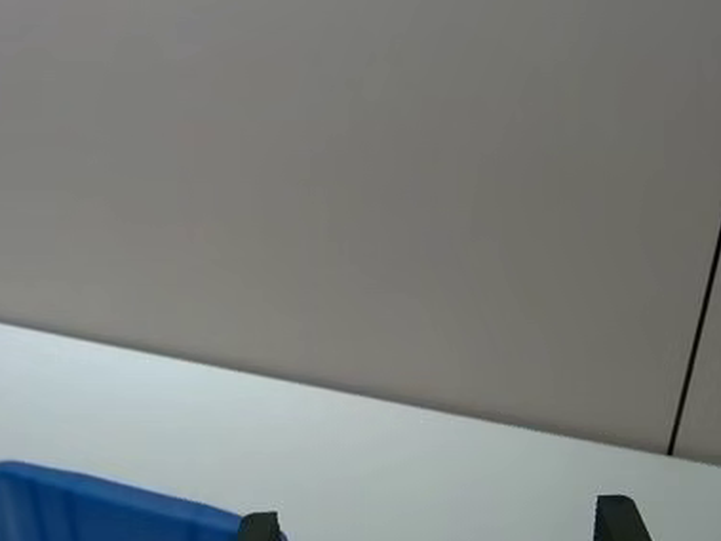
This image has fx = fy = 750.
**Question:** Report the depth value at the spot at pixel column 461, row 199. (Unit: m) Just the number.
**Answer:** 0.544

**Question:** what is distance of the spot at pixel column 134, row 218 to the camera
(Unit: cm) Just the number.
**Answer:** 65.5

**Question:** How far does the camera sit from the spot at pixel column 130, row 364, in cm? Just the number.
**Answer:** 66.3

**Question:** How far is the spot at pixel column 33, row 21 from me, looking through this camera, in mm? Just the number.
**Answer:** 630

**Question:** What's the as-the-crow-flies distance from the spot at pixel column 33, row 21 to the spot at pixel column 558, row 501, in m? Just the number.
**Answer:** 0.545

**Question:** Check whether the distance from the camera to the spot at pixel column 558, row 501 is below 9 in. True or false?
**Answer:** False

